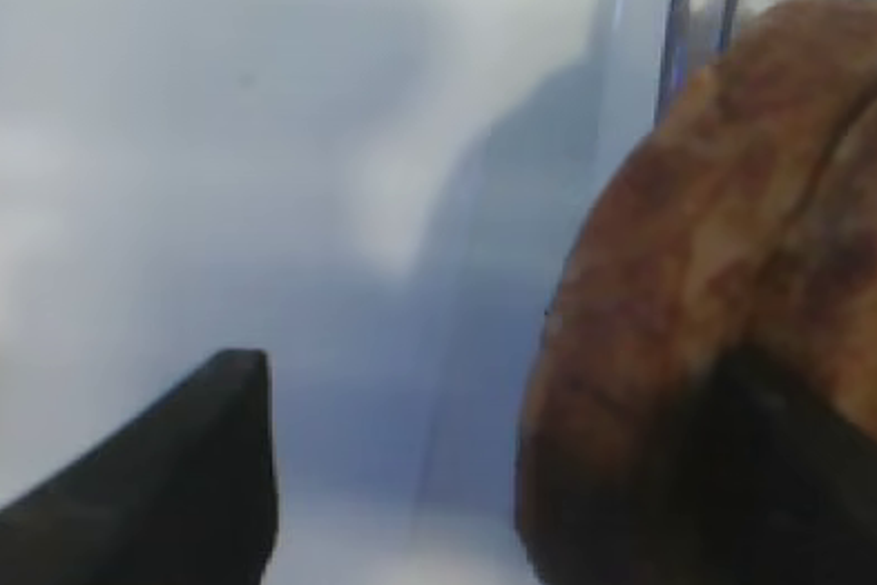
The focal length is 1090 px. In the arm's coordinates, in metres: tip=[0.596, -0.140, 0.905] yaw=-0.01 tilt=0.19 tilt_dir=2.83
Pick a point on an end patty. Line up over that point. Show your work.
End patty: pixel (661, 376)
Where the gripper would land: (565, 231)
Offset right in the picture ≈ 0.019 m
Offset up in the picture ≈ 0.012 m, after correcting for the viewing angle (in raw pixels, the point is below the landing spot)
Picture right, in the arm's axes = (cos(yaw), sin(yaw)) = (cos(-0.01), sin(-0.01)) = (1.000, -0.010)
Picture up, in the arm's axes = (-sin(yaw), cos(yaw)) = (0.010, 1.000)
Move = offset right * picture right + offset up * picture up = 0.019 * (1.000, -0.010) + 0.012 * (0.010, 1.000) = (0.019, 0.012) m
Target = tip + move = (0.596, -0.140) + (0.019, 0.012) = (0.615, -0.128) m
Distance to move = sqrt(0.019^2 + 0.012^2) = 0.022 m
Lined up before moving (within 0.02 m)? 0.022 >= 0.02, so no
